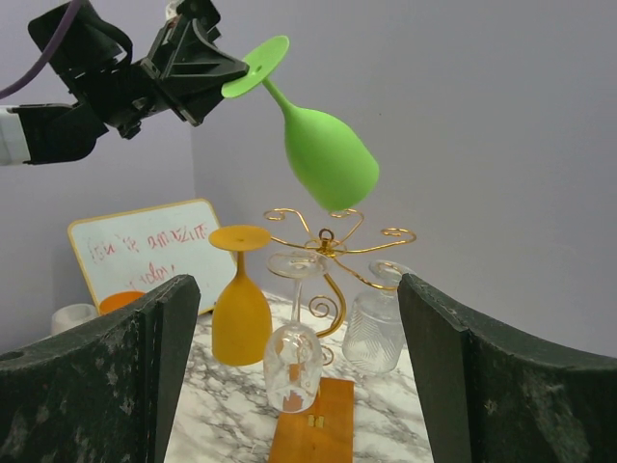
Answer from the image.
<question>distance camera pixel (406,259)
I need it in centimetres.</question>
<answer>Approximately 81.2cm.</answer>
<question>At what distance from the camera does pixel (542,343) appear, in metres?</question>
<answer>It's 0.078m away.</answer>
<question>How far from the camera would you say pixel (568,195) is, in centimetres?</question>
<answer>The depth is 62.7cm.</answer>
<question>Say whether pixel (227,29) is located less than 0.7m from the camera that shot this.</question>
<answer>No</answer>
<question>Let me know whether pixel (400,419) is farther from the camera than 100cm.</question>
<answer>No</answer>
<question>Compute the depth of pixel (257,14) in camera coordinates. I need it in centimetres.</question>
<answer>I'd estimate 84.5cm.</answer>
